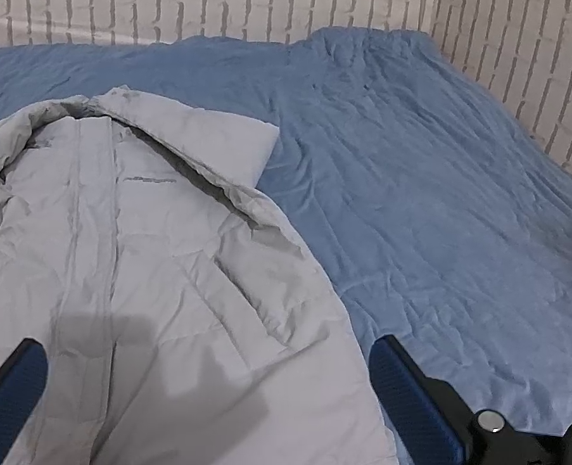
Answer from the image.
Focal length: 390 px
- Assess if the spot at pixel (x=312, y=102) is at a larger distance from the camera than the spot at pixel (x=427, y=62). (Y/N)
- N
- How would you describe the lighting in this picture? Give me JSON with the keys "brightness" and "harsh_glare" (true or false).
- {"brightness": "moderate", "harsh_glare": false}
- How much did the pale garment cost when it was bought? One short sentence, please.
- I can't tell what the garment cost from this photo.
- checking depth order, the spot at pixel (x=137, y=277) or the spot at pixel (x=116, y=15) nearer the camera? Answer in a sentence.
- In the depth comparison of the spot at pixel (x=137, y=277) and the spot at pixel (x=116, y=15), the closer one is the spot at pixel (x=137, y=277).
- Check the photo: how much farther is the spot at (x=218, y=138) than the spot at pixel (x=106, y=213) in centimetres? Answer in a sentence.
- From the camera, the spot at (x=218, y=138) is more distant than the spot at pixel (x=106, y=213) by 13.4 cm.
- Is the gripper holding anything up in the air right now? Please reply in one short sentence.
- No, nothing is being held up in the air by the gripper.
